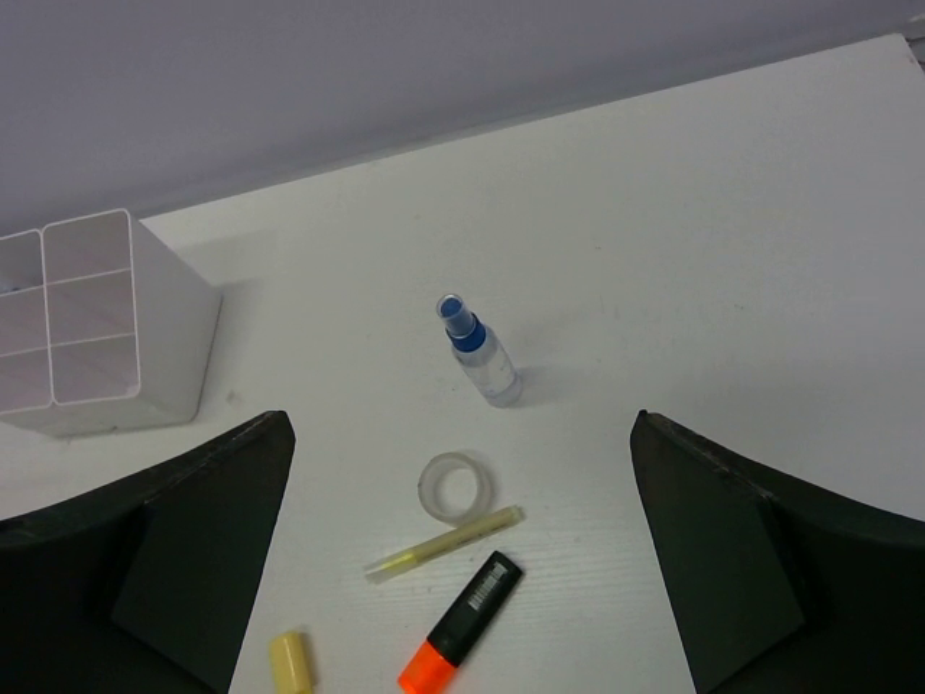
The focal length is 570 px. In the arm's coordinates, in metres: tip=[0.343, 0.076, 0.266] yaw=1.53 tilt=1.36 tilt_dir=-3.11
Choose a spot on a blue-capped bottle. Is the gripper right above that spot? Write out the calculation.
Blue-capped bottle: at (480, 353)
Where the gripper would land: (583, 559)
Error right in the image: about -0.044 m
Error up in the image: about 0.116 m
Image right, in the arm's axes = (cos(yaw), sin(yaw)) = (cos(1.53), sin(1.53)) = (0.041, 0.999)
Image up, in the arm's axes = (-sin(yaw), cos(yaw)) = (-0.999, 0.041)
Move = error right * image right + error up * image up = -0.044 * (0.041, 0.999) + 0.116 * (-0.999, 0.041) = (-0.118, -0.039) m
New position = tip + move = (0.343, 0.076) + (-0.118, -0.039) = (0.225, 0.037) m
Distance to move = sqrt((-0.118)^2 + (-0.039)^2) = 0.124 m
Lined up (within 0.02 m)? 0.124 >= 0.02, so no
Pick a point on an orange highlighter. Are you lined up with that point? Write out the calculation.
Orange highlighter: at (428, 673)
Where the gripper would land: (583, 559)
Error right in the image: about -0.101 m
Error up in the image: about -0.067 m
Image right, in the arm's axes = (cos(yaw), sin(yaw)) = (cos(1.53), sin(1.53)) = (0.041, 0.999)
Image up, in the arm's axes = (-sin(yaw), cos(yaw)) = (-0.999, 0.041)
Move = error right * image right + error up * image up = -0.101 * (0.041, 0.999) + (-0.067) * (-0.999, 0.041) = (0.063, -0.104) m
New position = tip + move = (0.343, 0.076) + (0.063, -0.104) = (0.406, -0.028) m
Distance to move = sqrt(0.063^2 + (-0.104)^2) = 0.122 m
Lined up (within 0.02 m)? 0.122 >= 0.02, so no
